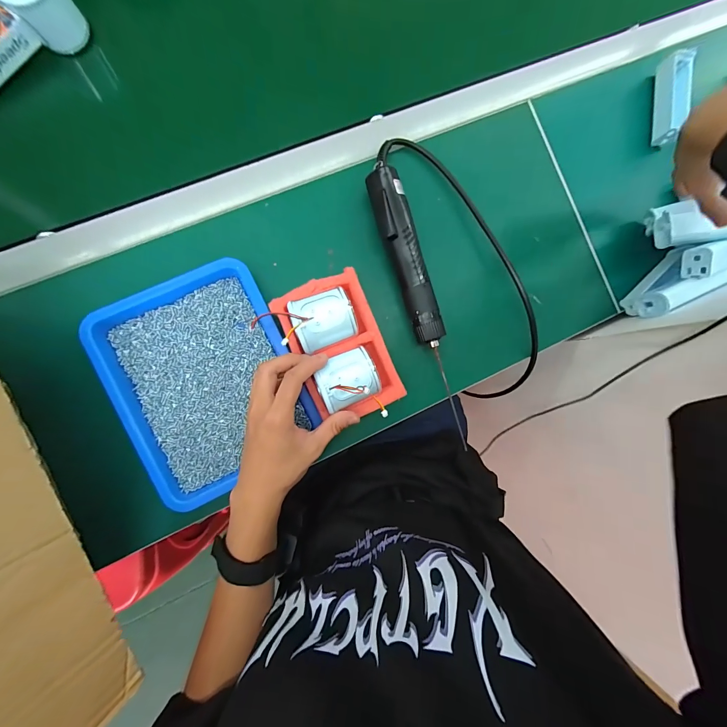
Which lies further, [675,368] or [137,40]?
[137,40]

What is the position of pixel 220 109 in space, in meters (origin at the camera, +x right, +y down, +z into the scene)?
(-0.267, -0.474, 0.619)

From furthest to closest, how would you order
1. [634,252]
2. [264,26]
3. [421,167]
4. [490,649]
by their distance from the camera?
1. [264,26]
2. [634,252]
3. [421,167]
4. [490,649]

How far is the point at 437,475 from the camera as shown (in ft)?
1.42

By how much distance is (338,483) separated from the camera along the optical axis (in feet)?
1.32

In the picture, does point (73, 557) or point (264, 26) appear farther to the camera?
point (264, 26)

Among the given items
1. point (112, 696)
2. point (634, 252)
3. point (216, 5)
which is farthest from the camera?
point (216, 5)

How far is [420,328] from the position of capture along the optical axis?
0.37 m

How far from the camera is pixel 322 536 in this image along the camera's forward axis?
0.37 meters

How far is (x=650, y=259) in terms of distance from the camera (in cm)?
44.3

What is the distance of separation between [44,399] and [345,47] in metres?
0.87

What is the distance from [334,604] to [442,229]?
1.373ft

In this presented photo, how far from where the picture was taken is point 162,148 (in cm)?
56.3

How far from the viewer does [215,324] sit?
0.36m

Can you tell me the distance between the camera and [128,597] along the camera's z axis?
0.55 meters

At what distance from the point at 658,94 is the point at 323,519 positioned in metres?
0.69

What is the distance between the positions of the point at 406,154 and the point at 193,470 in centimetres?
42.8

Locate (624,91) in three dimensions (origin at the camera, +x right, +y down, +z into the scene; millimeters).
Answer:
(365, -381, 463)

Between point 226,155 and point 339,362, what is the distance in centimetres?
59.0

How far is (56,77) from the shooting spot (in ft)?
1.26

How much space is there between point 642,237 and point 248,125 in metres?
0.72

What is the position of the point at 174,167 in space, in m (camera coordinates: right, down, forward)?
(-0.341, -0.352, 0.596)
